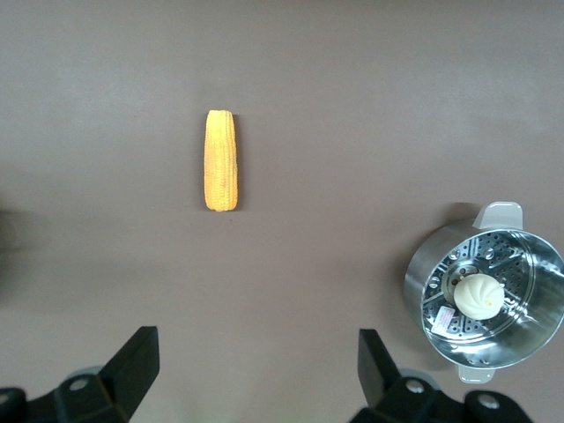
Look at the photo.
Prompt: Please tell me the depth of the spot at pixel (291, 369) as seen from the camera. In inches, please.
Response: About 24.7 in.

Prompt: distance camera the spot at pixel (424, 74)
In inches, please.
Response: About 21.0 in.

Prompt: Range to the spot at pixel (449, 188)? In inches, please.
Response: About 22.4 in.

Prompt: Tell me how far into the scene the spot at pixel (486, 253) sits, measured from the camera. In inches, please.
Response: About 23.2 in.

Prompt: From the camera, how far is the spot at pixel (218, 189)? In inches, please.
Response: About 20.5 in.

